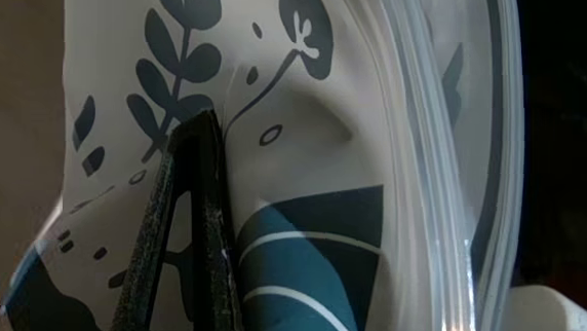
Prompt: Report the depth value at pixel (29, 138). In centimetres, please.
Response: about 24.6 centimetres

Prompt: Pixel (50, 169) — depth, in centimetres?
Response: about 24.9 centimetres

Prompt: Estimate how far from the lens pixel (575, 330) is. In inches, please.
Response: about 12.3 inches

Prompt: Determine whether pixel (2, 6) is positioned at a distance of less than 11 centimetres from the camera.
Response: no

